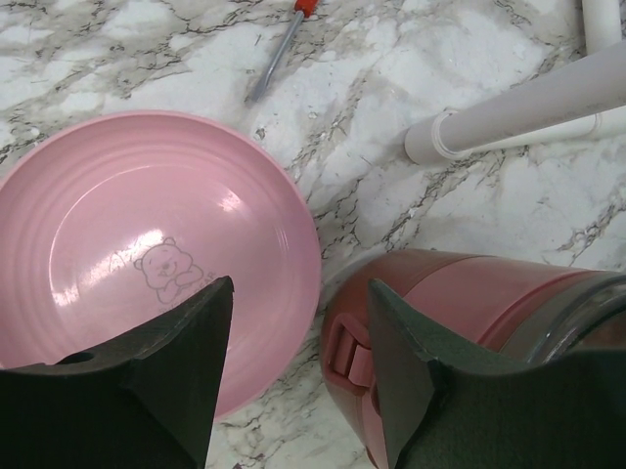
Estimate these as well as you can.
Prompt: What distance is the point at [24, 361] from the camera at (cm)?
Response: 22.0 centimetres

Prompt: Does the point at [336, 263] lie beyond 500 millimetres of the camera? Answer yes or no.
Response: no

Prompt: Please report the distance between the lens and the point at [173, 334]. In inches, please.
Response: 3.6 inches

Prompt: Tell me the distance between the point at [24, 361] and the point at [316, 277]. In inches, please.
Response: 7.1 inches

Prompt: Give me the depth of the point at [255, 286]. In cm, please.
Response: 27.2 centimetres

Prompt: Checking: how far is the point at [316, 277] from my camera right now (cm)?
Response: 26.1 centimetres

